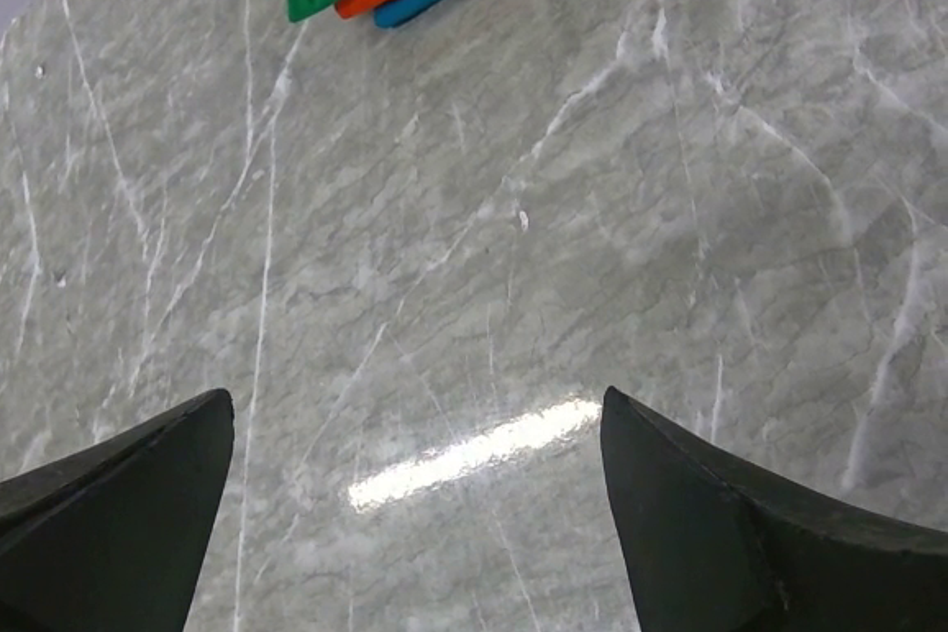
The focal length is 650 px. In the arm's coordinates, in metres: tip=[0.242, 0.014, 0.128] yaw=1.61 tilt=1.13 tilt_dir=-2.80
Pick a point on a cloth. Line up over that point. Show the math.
Cloth: pixel (399, 10)
Spot straight below the gripper: (595, 420)
Offset right in the picture: about -0.089 m
Offset up in the picture: about 0.206 m
Picture right, in the arm's axes = (cos(yaw), sin(yaw)) = (cos(1.61), sin(1.61)) = (-0.039, 0.999)
Picture up, in the arm's axes = (-sin(yaw), cos(yaw)) = (-0.999, -0.039)
Move = offset right * picture right + offset up * picture up = -0.089 * (-0.039, 0.999) + 0.206 * (-0.999, -0.039) = (-0.202, -0.097) m
Target = tip + move = (0.242, 0.014) + (-0.202, -0.097) = (0.040, -0.083) m
Length of the move = sqrt((-0.202)^2 + (-0.097)^2) = 0.224 m
Lined up to begin with (within 0.02 m)? 0.224 >= 0.02, so no
